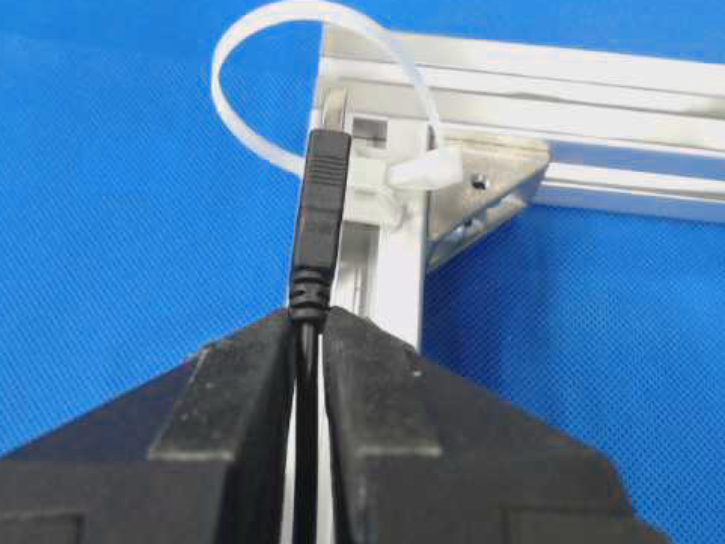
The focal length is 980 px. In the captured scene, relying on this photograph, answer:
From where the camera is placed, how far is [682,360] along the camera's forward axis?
23.3 centimetres

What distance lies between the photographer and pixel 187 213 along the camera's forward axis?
0.24m

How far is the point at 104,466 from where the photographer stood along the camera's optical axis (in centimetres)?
9.2

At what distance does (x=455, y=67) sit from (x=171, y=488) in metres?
0.17

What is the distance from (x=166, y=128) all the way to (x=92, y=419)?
0.16 meters

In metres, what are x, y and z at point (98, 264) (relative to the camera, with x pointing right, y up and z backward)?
(-0.063, 0.002, -0.233)

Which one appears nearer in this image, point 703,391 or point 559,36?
point 703,391

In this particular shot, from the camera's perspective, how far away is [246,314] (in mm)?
230

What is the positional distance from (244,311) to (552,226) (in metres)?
0.08

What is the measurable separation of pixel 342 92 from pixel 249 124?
0.126 feet

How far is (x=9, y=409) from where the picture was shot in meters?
0.21

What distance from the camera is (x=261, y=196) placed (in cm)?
24.5

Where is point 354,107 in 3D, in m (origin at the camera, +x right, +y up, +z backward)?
(-0.002, 0.038, -0.225)

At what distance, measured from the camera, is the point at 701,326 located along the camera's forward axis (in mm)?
238

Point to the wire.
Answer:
(321, 213)

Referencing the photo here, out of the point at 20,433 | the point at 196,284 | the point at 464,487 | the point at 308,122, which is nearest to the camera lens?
the point at 464,487

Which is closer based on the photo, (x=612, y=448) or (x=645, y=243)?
(x=612, y=448)

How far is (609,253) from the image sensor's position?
0.24 m
